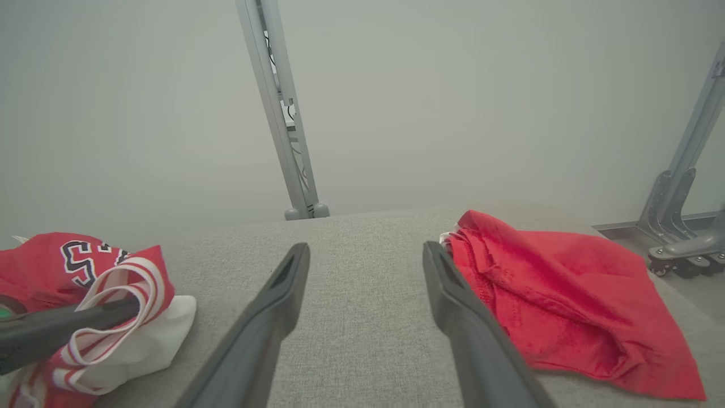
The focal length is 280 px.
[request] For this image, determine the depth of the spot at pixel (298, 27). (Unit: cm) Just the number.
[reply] 54.7
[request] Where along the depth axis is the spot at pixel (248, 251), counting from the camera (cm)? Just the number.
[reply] 34.6
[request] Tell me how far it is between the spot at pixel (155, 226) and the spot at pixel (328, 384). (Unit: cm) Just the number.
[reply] 77.2
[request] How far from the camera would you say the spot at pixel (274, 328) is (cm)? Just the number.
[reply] 7.4
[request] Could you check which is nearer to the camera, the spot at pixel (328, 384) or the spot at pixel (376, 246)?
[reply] spot at pixel (328, 384)
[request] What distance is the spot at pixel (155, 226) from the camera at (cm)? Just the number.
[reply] 73.9
